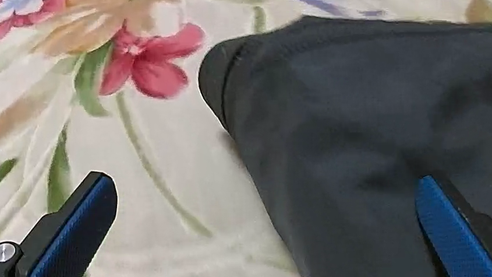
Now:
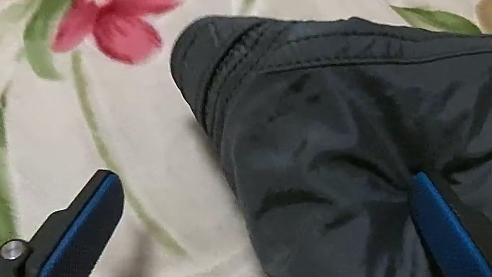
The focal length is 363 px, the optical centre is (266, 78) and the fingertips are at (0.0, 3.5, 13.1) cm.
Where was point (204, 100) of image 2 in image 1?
[222, 104]
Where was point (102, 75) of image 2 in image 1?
[142, 108]
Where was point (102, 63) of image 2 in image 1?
[141, 99]
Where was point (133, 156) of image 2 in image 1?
[170, 165]
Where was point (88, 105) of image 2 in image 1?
[132, 132]
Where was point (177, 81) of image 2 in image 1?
[205, 97]
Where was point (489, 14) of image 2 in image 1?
[478, 14]
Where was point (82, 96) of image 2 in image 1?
[127, 126]
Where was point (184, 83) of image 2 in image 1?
[209, 96]
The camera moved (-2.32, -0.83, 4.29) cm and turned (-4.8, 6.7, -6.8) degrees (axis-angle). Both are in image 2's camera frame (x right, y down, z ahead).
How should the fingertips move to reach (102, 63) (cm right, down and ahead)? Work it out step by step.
In image 1: (141, 99)
Lens distortion: too large to triangulate
Estimated depth ≈ 17.6 cm
Right of the camera ≈ -8.6 cm
Down from the camera ≈ -0.8 cm
From the fingertips = (right, down, depth) - fingertips = (-8.6, -0.8, 17.6) - (0.0, 3.5, 13.1) = (-8.6, -4.3, 4.5) cm
Between the fingers? no
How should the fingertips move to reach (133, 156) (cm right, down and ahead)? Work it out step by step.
In image 1: (170, 165)
Lens distortion: large, but it has little effect on this depth
Without the rotation = (170, 165) rotated by (4.8, -6.7, 6.8) degrees = (117, 122)
Disparity in y = 122 - 156 = -34 px
Pixels from centre = 122 - 78 = 44 px
Depth = (focal length * move down - pixels from centre * move ahead) / disparity = (363 * (-0.83) - 44 * 4.29) / (-34) = (-301.29 - 188.76) / (-34) = -490.05 / (-34) = 14.4 cm
Right of the camera ≈ -5.6 cm
Down from the camera ≈ 3.3 cm
From the fingertips = (right, down, depth) - fingertips = (-5.6, 3.3, 14.4) - (0.0, 3.5, 13.1) = (-5.6, -0.2, 1.3) cm
Between the fingers? no
